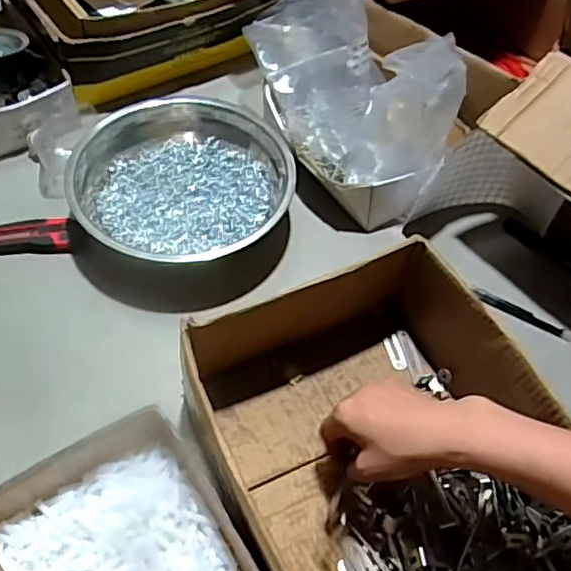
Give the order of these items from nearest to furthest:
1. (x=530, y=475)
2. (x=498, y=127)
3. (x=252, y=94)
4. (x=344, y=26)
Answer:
(x=530, y=475) < (x=498, y=127) < (x=344, y=26) < (x=252, y=94)

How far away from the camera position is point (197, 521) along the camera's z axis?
496mm

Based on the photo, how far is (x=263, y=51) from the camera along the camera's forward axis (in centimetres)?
77.2

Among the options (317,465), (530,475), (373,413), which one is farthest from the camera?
(317,465)

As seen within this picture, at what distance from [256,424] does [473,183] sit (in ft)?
1.361

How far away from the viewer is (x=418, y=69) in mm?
658

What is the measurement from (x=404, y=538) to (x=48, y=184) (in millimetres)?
566

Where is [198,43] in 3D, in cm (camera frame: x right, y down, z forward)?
(-11.5, -31.7, 80.6)

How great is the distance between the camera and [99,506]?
1.619 ft

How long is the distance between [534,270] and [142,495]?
0.537m

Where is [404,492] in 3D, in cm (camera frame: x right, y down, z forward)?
(10.1, 17.7, 50.8)

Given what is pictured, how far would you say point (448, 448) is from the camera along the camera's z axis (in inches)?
16.45

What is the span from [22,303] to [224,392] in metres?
0.268

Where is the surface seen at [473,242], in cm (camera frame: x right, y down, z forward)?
(24.3, -5.5, 79.3)

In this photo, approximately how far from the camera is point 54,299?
0.659m

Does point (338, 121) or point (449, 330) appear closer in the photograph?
point (449, 330)

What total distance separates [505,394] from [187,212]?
1.302ft

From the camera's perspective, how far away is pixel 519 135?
2.027ft

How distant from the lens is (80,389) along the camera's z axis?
61.9cm

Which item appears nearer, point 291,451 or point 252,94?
point 291,451

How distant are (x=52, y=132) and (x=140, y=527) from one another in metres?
0.514

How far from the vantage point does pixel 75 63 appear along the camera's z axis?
0.755 m

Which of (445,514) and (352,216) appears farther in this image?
(352,216)
